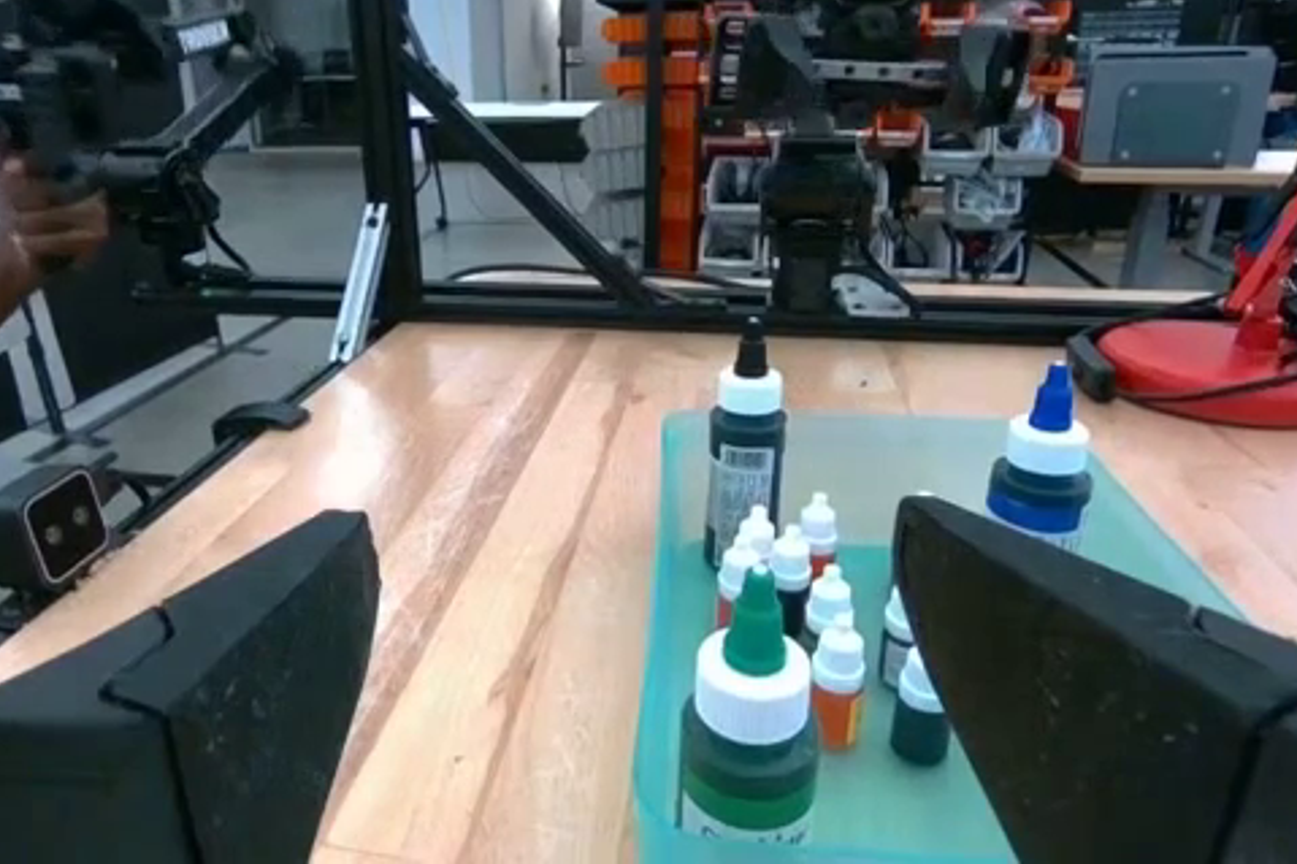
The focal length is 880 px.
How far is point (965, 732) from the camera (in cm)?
9.2
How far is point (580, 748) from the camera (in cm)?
31.4
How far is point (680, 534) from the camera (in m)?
0.444
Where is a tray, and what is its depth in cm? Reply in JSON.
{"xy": [905, 813], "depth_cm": 28.2}
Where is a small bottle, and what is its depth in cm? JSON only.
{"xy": [838, 664], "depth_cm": 29.6}
